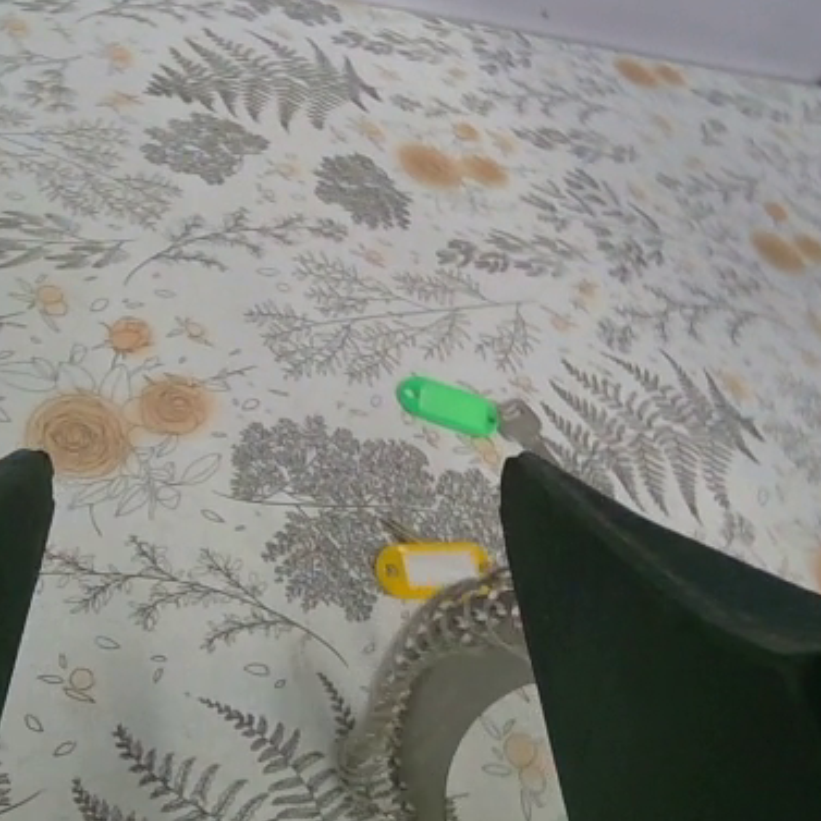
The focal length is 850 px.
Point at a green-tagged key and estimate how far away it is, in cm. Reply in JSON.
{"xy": [440, 403], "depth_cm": 38.4}
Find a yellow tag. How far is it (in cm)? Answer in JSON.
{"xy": [410, 571], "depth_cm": 32.5}
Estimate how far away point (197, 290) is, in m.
0.39
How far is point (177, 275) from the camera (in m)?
0.39
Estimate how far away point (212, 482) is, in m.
0.33
